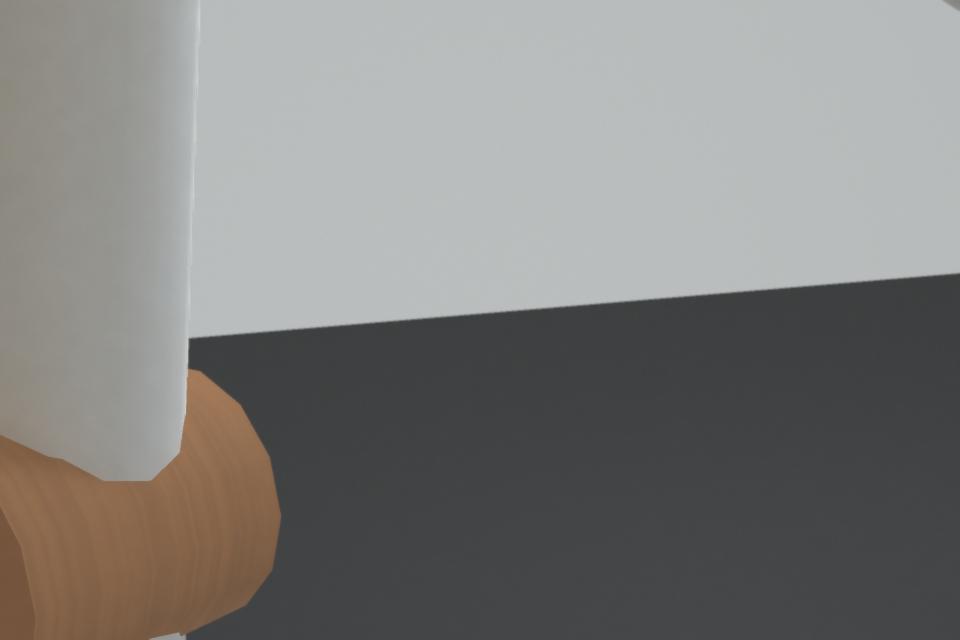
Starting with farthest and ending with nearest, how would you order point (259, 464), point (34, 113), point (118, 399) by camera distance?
point (259, 464)
point (118, 399)
point (34, 113)

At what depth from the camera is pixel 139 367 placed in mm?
360

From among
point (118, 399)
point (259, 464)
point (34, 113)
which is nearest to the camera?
point (34, 113)

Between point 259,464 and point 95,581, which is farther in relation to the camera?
point 259,464

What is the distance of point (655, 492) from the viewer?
3299 mm

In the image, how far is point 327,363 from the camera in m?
4.525

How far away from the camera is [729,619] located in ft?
8.481

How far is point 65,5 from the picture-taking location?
1.067 ft

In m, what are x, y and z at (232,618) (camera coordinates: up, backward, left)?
(-0.568, -2.550, 0.471)

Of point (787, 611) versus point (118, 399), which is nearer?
point (118, 399)

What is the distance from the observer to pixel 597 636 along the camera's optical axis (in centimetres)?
250.2

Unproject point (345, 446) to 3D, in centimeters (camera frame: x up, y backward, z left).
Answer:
(-34.2, -362.2, 36.3)

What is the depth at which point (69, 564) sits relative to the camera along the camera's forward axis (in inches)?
13.56

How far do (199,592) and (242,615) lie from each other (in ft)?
7.421

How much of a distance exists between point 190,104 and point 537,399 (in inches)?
149.08

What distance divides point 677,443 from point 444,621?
132.2cm

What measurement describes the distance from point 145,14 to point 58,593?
148 mm

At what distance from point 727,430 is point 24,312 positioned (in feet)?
11.805

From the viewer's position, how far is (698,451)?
3.633 meters

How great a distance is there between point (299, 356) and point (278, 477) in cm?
128.8

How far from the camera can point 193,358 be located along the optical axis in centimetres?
456.1

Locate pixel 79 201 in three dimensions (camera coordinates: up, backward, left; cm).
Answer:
(3.0, -33.9, 10.1)
